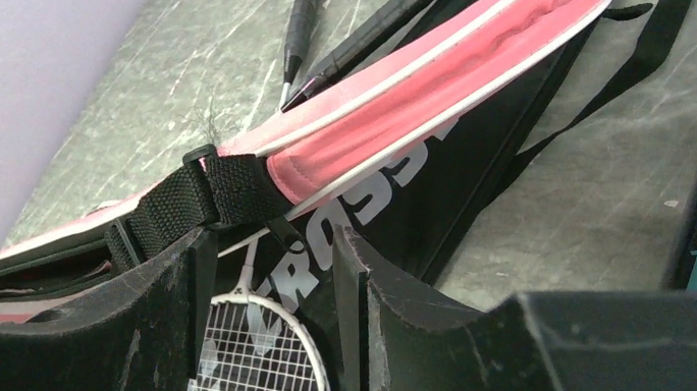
**Suppose a toss meant for the black strap seen at (x=657, y=37) hit the white-framed racket seen at (x=258, y=386) instead. Did it go wide to the right or left of the target, as seen by the camera?**
left

**Suppose the lens faces south horizontally: is the black strap seen at (x=657, y=37) more to the east or west of the image centre?**
west

